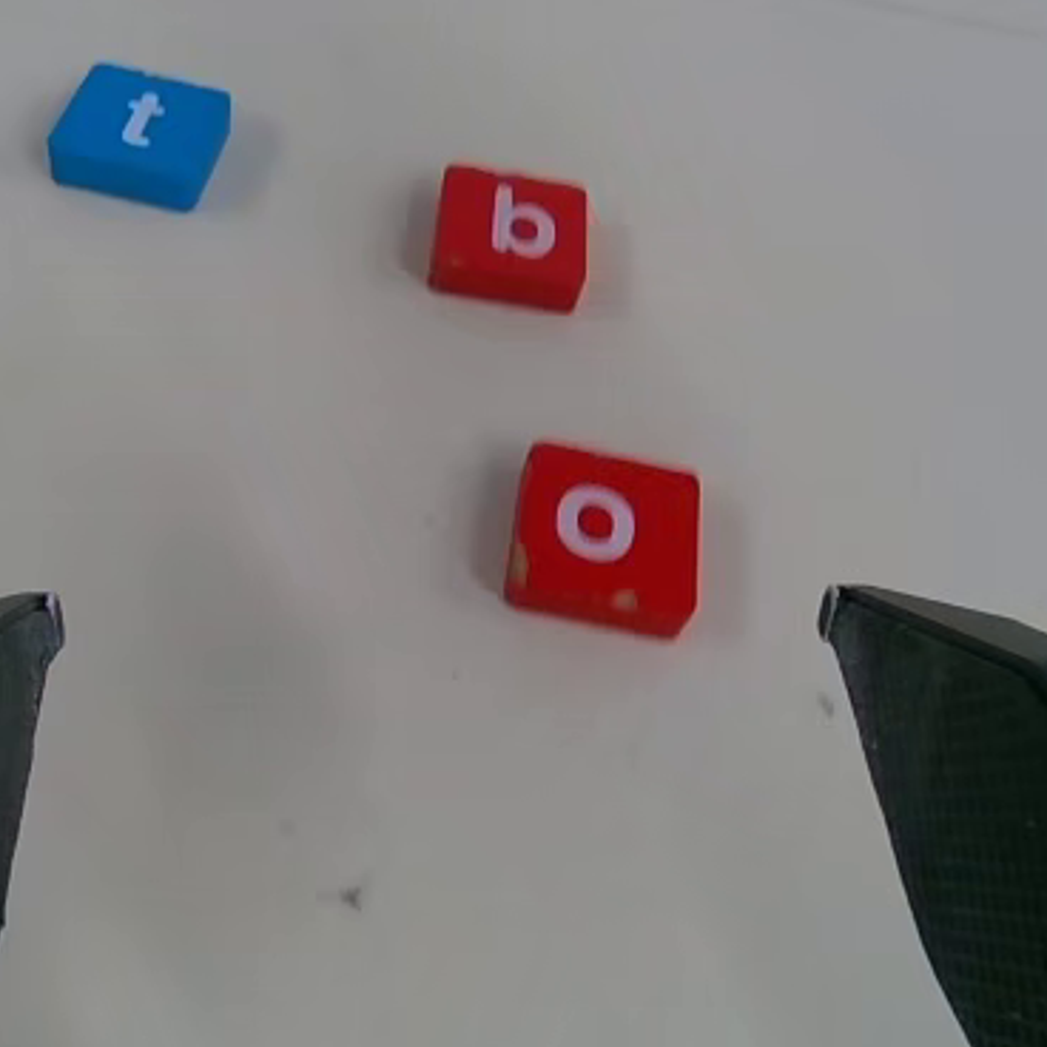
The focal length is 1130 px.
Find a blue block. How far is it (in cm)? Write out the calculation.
Location: (137, 137)
Edges: (60, 117), (218, 154)
Size in pixels = √((218 - 60)² + (154 - 117)²) = 162 px
Physical size ≈ 3.6 cm
Distance = focal length × physical size / size in pixels = 1130 × 3.6 / 162 = 25.1 cm
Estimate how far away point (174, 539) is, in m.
0.205
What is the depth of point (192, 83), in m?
0.278
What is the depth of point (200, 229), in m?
0.253
